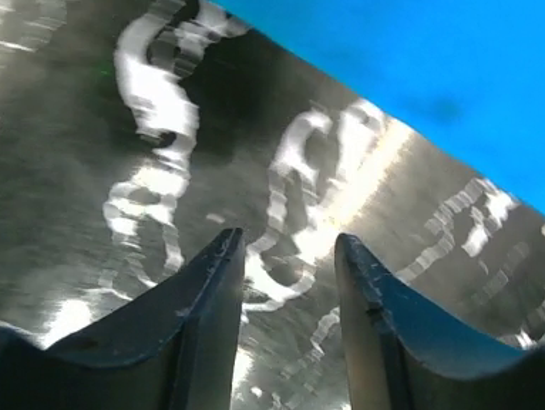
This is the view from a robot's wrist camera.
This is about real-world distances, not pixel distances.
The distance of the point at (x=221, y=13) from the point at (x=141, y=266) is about 8.6 cm.
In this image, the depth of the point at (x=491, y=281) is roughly 22.1 cm.
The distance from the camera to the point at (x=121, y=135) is 16.2 cm.
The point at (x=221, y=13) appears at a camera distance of 15.0 cm.
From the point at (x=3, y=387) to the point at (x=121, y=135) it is 13.0 cm.
